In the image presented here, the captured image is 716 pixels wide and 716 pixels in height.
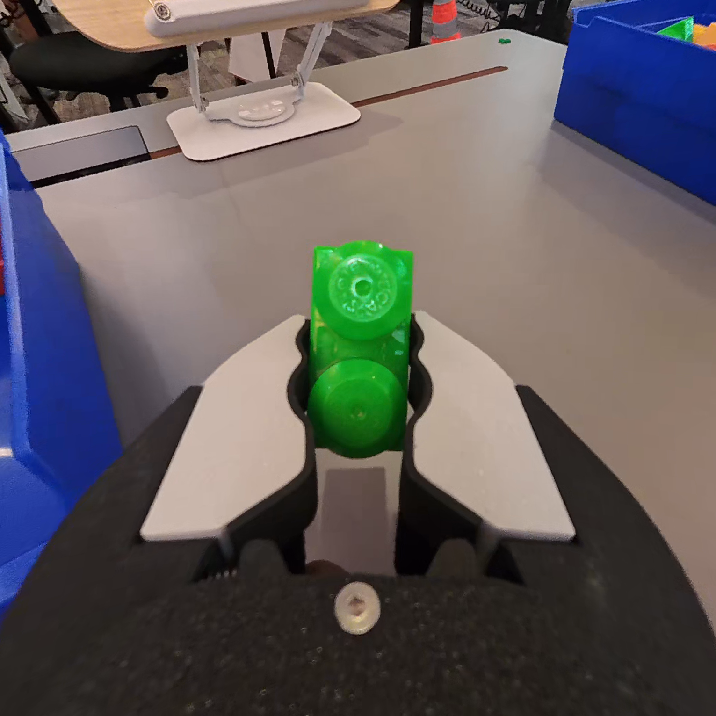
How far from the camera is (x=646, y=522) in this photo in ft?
0.21

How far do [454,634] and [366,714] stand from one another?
1.3 cm

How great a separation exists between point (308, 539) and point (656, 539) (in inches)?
6.24

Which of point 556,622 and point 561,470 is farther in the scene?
point 561,470

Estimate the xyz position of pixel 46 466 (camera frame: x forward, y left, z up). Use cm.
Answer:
(12.0, 9.6, -3.3)

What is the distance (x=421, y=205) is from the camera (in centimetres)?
35.5

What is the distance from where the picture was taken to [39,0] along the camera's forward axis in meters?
3.08

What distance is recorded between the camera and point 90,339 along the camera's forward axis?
25.5 cm

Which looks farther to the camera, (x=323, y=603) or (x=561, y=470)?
(x=561, y=470)

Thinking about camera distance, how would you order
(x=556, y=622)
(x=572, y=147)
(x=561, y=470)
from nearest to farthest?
(x=556, y=622), (x=561, y=470), (x=572, y=147)

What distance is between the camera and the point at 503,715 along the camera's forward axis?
0.137 ft

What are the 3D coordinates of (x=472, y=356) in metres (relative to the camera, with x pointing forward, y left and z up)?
(0.103, -0.032, 0.001)

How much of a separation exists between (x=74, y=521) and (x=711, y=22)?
2.383ft

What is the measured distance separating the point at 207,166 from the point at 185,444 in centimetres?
43.3

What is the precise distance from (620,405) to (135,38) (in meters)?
0.47

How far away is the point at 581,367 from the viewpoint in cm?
23.9

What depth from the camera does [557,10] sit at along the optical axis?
8.517ft

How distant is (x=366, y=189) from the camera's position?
1.234 feet

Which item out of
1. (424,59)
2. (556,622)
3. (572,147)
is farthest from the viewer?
(424,59)

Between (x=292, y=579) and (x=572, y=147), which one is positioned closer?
(x=292, y=579)

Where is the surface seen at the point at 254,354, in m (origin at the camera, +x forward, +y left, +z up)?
(0.104, 0.029, 0.001)

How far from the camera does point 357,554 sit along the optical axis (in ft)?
0.60
